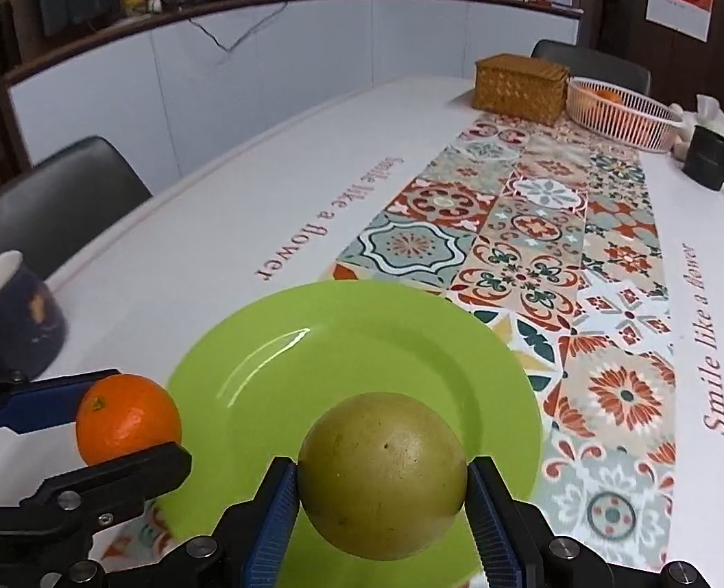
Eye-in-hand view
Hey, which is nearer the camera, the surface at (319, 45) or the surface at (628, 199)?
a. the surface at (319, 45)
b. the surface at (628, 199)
b.
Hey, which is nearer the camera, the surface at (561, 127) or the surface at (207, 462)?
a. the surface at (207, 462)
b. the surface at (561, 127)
a.
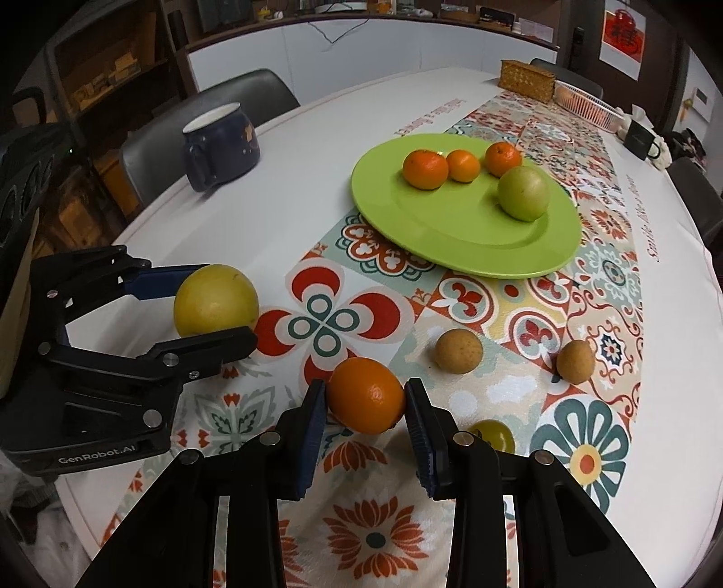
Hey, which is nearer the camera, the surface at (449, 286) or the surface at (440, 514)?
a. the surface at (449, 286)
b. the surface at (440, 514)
b.
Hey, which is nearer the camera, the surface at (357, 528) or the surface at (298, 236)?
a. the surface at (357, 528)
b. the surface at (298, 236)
a.
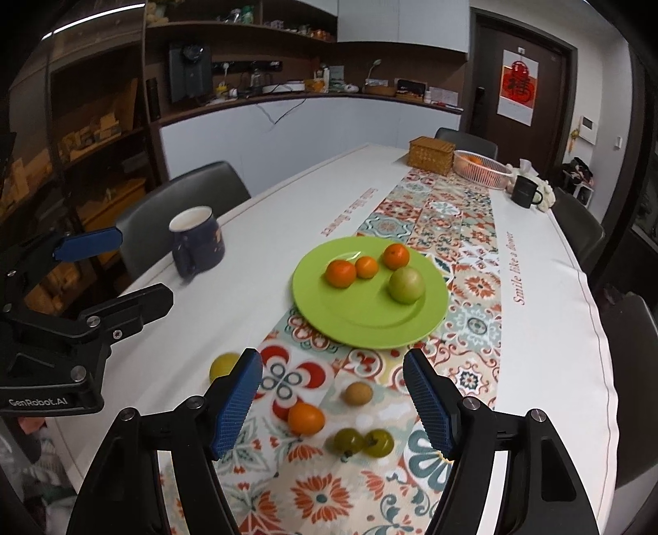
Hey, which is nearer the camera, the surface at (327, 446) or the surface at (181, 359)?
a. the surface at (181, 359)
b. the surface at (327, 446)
b.
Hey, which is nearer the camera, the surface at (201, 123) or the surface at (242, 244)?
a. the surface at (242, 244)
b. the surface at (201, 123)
a.
